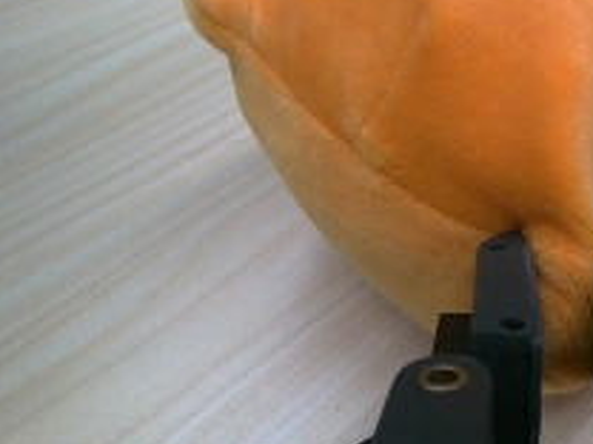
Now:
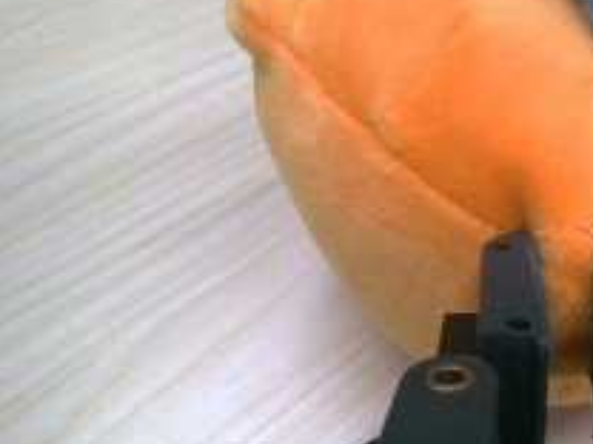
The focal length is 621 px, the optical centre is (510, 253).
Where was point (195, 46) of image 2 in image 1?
out of view
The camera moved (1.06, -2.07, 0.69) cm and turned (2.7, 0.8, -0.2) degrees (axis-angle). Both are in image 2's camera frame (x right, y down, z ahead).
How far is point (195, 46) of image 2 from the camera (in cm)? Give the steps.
Same point in image 1: out of view, so can't triangulate
Estimated depth ≈ 25.6 cm
